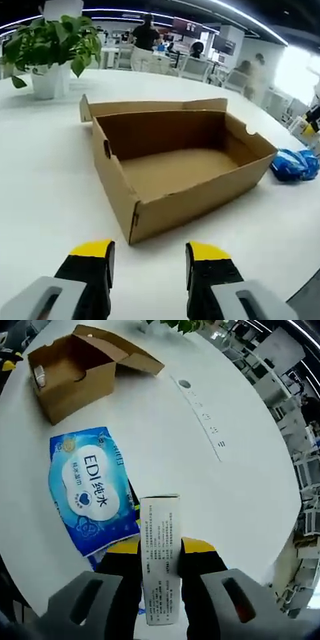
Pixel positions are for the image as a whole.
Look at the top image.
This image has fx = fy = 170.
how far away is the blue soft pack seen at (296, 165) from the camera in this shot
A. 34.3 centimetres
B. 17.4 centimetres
A.
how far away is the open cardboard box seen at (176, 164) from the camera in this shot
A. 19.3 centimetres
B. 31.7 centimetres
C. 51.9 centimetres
B.
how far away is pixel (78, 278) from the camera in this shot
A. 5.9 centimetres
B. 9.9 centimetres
A.
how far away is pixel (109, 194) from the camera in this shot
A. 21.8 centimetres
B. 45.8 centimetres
A.
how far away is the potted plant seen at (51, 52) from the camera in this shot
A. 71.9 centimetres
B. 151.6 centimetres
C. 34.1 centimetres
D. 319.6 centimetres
C.
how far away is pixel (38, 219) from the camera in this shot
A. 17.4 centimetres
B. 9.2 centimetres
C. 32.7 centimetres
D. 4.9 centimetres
A.
